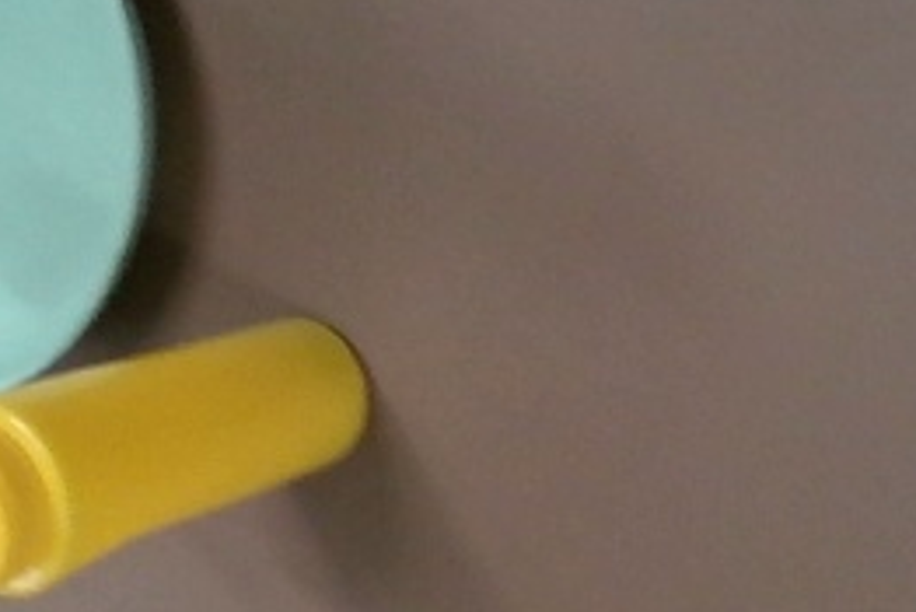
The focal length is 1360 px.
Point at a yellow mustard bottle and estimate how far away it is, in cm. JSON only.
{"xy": [26, 484], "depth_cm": 30.3}
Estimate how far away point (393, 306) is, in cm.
40.8
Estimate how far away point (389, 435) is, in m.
0.415
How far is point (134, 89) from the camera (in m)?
0.414
